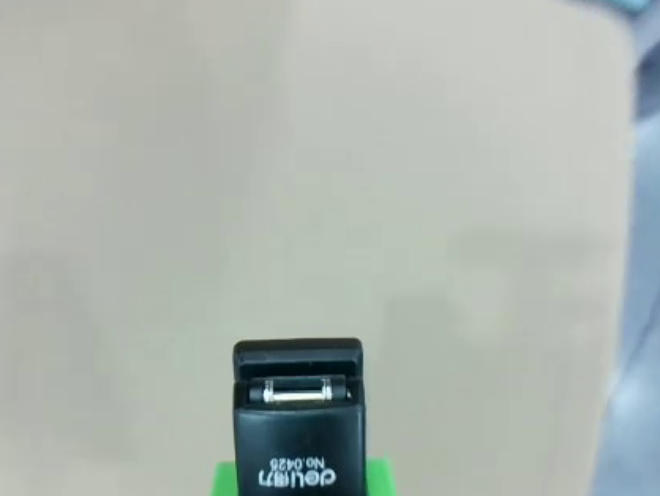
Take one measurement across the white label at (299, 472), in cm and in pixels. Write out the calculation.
True span ~ 1.5 cm
Endpoints: (259, 472), (335, 472)
Span in pixels = 335 - 259 = 76 px
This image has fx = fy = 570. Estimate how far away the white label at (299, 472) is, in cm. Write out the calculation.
Depth = focal length * true span / span in pixels = 570 * 1.5 / 76 = 11.2 cm
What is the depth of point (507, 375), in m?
0.310
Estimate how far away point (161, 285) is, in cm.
32.1
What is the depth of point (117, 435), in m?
0.328
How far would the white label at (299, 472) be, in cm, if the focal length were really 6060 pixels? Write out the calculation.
Depth = focal length * true span / span in pixels = 6060 * 1.5 / 76 = 119.6 cm
